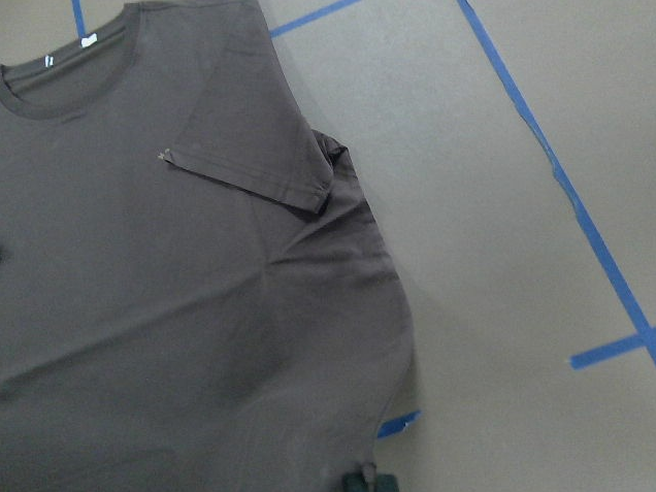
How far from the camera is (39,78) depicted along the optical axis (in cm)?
51.8

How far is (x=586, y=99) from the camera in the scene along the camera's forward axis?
0.419 metres

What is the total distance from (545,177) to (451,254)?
104 millimetres

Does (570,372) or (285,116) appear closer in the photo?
(570,372)

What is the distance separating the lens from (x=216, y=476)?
36.1 centimetres

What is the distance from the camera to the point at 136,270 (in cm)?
42.6

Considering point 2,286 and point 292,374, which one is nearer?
point 292,374

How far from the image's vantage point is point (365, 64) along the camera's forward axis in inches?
18.88

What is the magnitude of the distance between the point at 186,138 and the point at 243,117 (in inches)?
2.31

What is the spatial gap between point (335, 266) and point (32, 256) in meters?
0.290

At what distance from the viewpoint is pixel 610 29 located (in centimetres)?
43.5

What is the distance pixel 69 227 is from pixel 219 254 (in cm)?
15.7

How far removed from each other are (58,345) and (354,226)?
27.7cm

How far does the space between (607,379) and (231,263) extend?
12.02 inches

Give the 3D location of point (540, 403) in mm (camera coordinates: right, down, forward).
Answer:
(158, 117, 354)

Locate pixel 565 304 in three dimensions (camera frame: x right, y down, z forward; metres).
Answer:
(0.185, 0.046, 0.371)

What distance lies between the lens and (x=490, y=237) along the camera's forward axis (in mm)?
400

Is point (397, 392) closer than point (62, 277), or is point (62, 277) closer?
point (397, 392)

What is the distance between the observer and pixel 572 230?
38.8 centimetres

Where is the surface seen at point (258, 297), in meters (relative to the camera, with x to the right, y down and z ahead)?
(-0.058, 0.043, 0.396)

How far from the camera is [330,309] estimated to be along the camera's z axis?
1.287ft
